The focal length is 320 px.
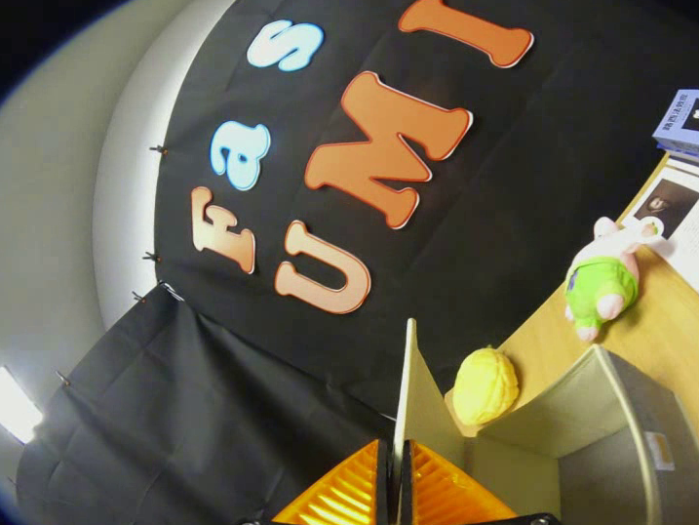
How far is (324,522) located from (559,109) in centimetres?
78.2

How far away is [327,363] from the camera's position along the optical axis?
1086 mm

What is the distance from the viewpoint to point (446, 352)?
873 mm

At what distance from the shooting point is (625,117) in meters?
0.427

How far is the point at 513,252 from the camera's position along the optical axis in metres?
0.680

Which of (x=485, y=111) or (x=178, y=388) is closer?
(x=485, y=111)

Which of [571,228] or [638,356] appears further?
[571,228]

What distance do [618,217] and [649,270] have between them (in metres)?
0.267

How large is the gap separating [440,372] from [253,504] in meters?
0.799

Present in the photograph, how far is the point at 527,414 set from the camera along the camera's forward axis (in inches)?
9.96

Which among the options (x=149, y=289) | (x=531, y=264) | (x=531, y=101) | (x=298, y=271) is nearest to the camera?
(x=531, y=101)

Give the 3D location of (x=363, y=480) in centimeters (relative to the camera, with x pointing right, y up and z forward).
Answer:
(0.2, -9.0, 9.1)

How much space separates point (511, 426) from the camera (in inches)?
10.52

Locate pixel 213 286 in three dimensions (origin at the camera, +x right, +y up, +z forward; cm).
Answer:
(-51.7, -8.7, 113.9)

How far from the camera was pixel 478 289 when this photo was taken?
75.5 centimetres

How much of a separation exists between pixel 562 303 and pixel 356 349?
657 millimetres

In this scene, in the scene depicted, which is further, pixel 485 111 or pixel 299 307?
pixel 299 307

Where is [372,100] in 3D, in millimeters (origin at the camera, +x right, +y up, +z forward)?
(37, 431, 651)

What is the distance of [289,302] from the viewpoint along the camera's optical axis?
3.351ft

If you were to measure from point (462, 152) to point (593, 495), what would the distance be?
0.733 meters

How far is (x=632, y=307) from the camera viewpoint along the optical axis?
1.132ft

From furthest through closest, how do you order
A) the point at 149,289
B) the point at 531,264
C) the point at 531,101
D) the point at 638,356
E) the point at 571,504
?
the point at 149,289
the point at 531,264
the point at 531,101
the point at 638,356
the point at 571,504

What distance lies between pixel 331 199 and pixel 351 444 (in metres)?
0.892
